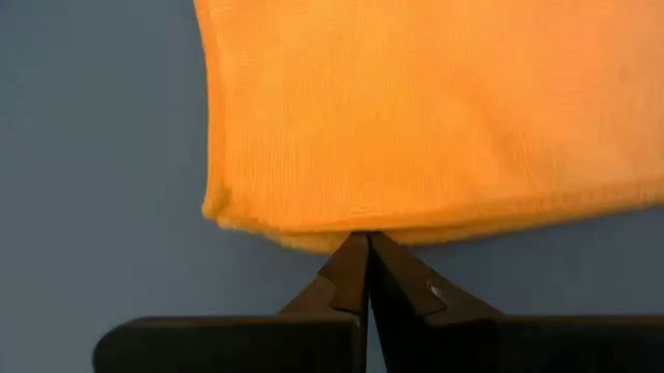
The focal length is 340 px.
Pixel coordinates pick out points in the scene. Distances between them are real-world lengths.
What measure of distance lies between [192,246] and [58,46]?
13.1cm

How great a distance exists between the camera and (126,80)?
15.8 cm

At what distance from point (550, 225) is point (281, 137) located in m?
0.100

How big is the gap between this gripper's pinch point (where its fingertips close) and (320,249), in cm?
2.2

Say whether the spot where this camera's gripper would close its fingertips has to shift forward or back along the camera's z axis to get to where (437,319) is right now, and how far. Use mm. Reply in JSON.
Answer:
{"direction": "back", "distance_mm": 55}

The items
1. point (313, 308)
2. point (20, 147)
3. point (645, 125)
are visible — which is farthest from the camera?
point (20, 147)

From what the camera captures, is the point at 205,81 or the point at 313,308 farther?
the point at 205,81

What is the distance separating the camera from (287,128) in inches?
5.16

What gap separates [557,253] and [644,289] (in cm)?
2.5

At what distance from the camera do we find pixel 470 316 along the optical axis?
0.057 meters

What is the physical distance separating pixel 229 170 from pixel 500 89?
0.104 meters

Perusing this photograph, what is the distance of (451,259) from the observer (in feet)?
0.386

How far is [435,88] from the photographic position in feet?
0.408

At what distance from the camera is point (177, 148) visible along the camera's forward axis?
0.147 m

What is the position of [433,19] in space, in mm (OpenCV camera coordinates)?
(38, -65, 128)

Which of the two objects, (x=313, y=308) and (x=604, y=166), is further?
(x=604, y=166)

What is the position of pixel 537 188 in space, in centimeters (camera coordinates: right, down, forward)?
(6.8, 0.0, 11.1)

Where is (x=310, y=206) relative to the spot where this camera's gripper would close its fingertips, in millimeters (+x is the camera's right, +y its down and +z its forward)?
(-19, -12, 14)

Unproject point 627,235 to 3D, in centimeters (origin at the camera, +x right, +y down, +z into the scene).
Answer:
(9.4, 1.5, 10.6)

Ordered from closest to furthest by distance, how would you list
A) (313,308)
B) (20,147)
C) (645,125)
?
(313,308), (645,125), (20,147)

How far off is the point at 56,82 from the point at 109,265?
0.325 feet

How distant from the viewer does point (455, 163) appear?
118 millimetres

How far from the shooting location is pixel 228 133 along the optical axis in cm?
13.3

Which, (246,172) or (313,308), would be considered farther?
(246,172)

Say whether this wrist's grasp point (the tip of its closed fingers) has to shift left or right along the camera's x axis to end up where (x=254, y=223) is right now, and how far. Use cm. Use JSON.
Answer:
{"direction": "left", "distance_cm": 4.0}

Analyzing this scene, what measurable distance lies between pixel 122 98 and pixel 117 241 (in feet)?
0.219

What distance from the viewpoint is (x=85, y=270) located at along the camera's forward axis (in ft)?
0.492
